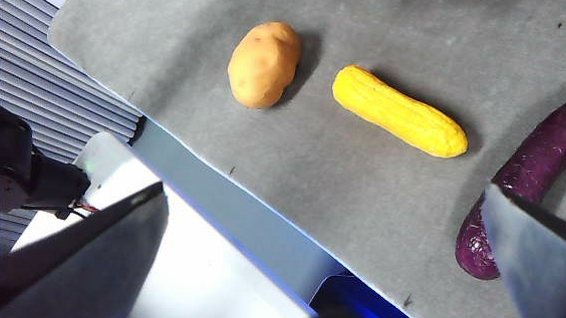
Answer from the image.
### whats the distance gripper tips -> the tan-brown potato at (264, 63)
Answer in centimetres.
31.2 centimetres

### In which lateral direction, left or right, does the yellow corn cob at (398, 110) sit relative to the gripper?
right

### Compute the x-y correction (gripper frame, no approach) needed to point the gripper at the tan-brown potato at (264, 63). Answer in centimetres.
left: 5.9 centimetres; down: 4.6 centimetres

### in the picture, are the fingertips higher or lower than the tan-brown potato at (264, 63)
lower

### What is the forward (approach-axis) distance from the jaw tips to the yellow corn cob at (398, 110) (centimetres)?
21.9 centimetres

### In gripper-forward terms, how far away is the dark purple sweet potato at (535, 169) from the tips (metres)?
0.148 metres

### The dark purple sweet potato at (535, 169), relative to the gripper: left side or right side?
right

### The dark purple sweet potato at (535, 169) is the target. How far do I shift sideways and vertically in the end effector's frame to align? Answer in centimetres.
right: 13.7 centimetres; down: 7.5 centimetres

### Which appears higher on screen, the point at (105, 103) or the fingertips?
the point at (105, 103)

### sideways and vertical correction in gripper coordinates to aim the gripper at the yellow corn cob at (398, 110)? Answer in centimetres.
right: 5.8 centimetres; down: 6.2 centimetres

